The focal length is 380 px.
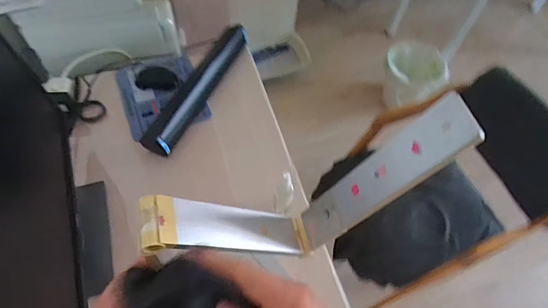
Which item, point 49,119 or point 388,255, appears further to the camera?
point 388,255

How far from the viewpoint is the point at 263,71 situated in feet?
6.995

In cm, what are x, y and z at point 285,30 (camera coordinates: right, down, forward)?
(6.1, -68.1, 207.4)

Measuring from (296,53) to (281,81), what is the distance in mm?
180

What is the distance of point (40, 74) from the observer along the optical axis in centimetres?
102.9

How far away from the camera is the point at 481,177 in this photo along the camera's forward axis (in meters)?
1.165

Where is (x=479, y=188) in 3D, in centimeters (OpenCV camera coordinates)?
(65.0, 10.8, 119.1)

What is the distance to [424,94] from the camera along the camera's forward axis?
6.266 ft

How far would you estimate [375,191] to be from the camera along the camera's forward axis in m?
0.337

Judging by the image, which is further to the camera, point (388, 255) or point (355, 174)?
point (388, 255)

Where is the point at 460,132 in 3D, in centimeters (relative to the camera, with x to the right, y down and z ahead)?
(13.6, -1.6, 27.4)

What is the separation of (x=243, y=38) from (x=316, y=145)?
1198 mm

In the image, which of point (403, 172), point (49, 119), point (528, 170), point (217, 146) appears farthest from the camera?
point (528, 170)

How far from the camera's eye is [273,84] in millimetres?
2186

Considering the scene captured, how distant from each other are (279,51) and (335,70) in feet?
1.155

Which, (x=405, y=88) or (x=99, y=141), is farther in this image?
(x=405, y=88)

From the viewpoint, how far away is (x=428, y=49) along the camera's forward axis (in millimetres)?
1830

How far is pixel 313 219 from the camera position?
397 mm

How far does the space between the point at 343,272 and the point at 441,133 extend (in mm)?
1187

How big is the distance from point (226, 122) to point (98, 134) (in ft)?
1.052

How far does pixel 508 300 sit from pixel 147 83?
1.716 metres

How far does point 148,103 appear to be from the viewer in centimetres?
95.0

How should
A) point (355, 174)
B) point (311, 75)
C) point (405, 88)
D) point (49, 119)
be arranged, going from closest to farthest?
point (355, 174)
point (49, 119)
point (405, 88)
point (311, 75)
